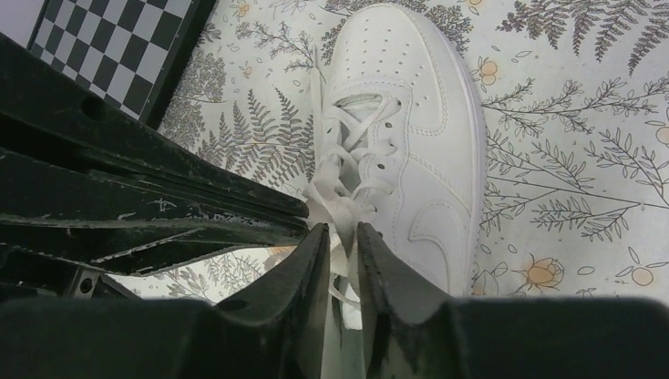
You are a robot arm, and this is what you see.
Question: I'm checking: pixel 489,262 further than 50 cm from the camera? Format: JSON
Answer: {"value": false}

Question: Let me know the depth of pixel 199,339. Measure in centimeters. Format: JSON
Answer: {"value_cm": 4.0}

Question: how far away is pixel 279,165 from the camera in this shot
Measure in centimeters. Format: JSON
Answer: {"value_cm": 33.2}

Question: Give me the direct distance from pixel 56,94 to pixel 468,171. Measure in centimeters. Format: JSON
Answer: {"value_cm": 18.8}

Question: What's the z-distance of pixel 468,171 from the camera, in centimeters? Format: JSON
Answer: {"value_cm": 21.8}

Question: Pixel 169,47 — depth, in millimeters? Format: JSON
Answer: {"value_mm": 392}

